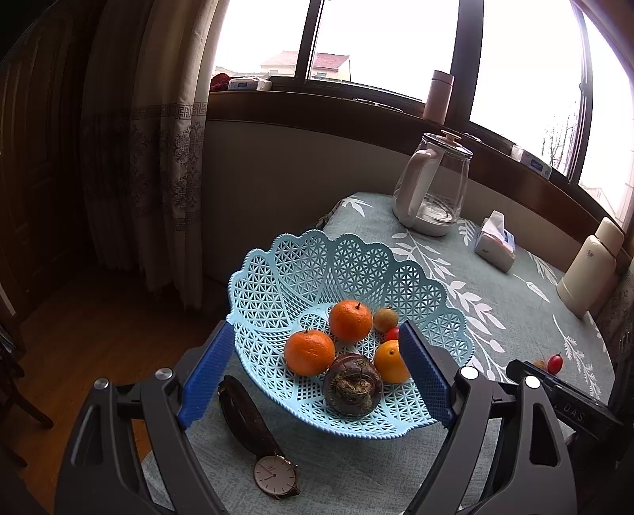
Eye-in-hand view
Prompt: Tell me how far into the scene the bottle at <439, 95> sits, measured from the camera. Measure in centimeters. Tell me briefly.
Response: From the lens, the bottle at <439, 95> is about 48.8cm away.

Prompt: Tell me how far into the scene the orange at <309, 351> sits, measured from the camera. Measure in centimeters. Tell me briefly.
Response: From the lens, the orange at <309, 351> is about 16.8cm away.

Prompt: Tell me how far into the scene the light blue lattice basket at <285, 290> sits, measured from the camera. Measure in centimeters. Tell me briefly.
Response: From the lens, the light blue lattice basket at <285, 290> is about 24.0cm away.

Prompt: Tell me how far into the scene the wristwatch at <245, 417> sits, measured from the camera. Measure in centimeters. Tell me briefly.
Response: From the lens, the wristwatch at <245, 417> is about 13.5cm away.

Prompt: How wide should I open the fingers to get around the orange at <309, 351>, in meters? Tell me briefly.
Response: The span of the orange at <309, 351> from edge to edge is 0.038m.

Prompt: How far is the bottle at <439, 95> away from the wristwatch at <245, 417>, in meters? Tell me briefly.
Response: The segment joining the bottle at <439, 95> and the wristwatch at <245, 417> has a length of 0.761m.

